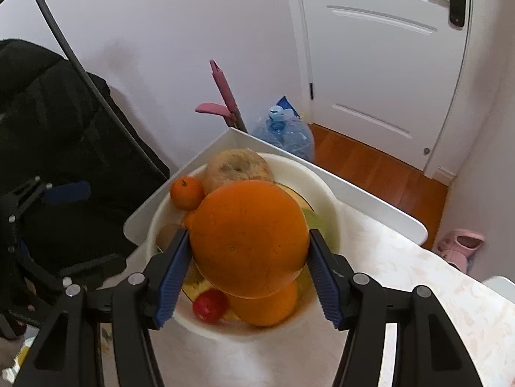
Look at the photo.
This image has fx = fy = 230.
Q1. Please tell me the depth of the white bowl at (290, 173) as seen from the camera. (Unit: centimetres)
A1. 24.5 cm from the camera.

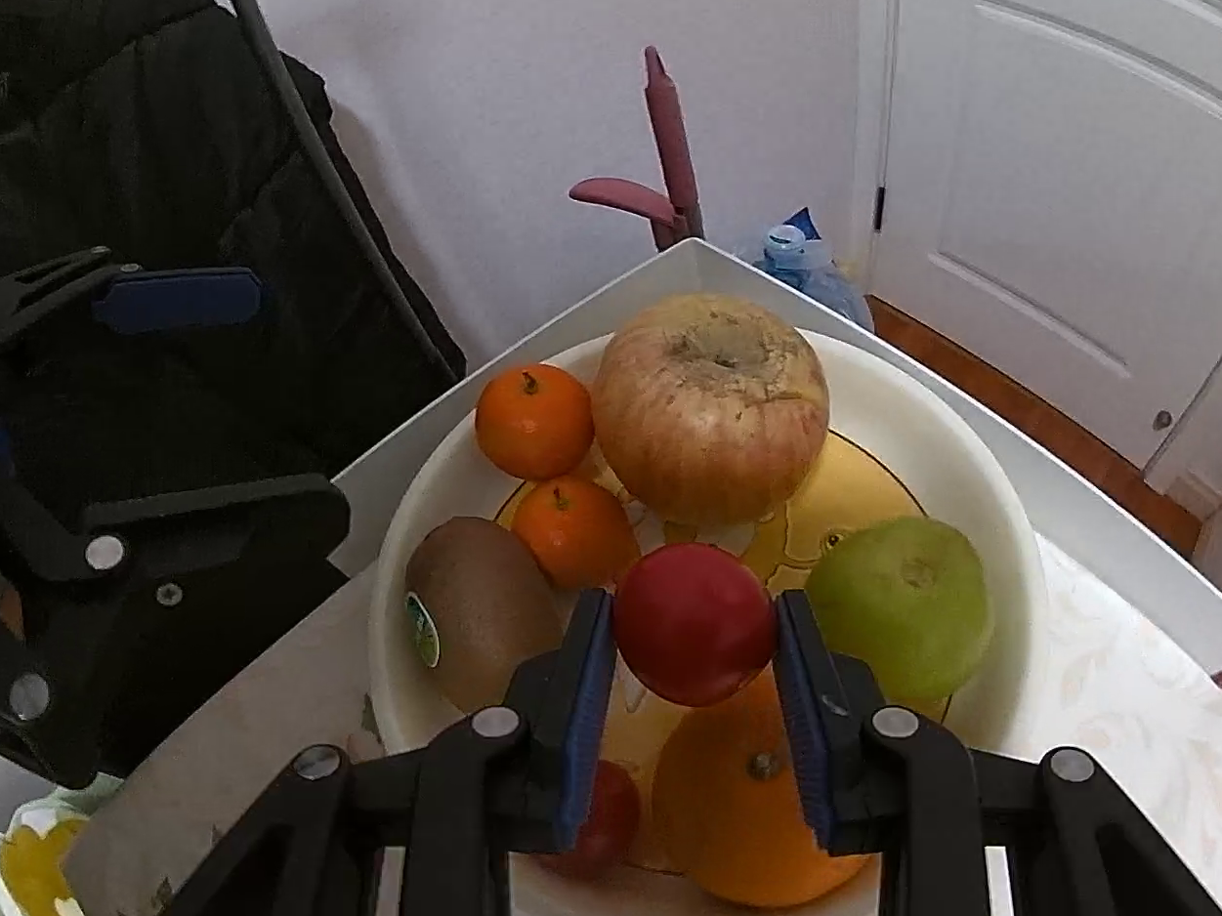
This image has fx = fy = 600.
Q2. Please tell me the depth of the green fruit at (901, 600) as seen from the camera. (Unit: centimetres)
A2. 13.1 cm from the camera.

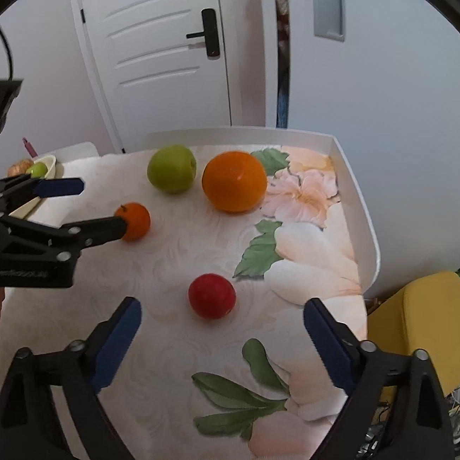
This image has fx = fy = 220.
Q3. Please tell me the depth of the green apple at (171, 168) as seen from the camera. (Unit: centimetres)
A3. 20.6 cm from the camera.

